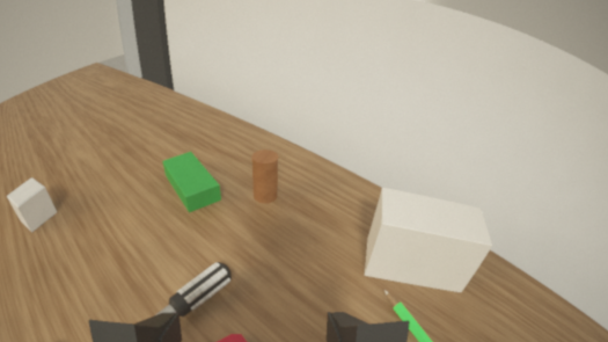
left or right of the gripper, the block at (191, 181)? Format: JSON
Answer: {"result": "left"}
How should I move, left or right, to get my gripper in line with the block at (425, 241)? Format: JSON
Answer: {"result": "right"}
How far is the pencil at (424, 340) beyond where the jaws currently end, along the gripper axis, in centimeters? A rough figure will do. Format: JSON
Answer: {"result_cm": 4}
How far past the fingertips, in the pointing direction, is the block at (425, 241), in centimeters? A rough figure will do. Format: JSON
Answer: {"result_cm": 6}
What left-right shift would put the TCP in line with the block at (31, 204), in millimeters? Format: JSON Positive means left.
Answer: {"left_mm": 232}
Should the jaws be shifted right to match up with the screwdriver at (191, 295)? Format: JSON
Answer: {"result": false}
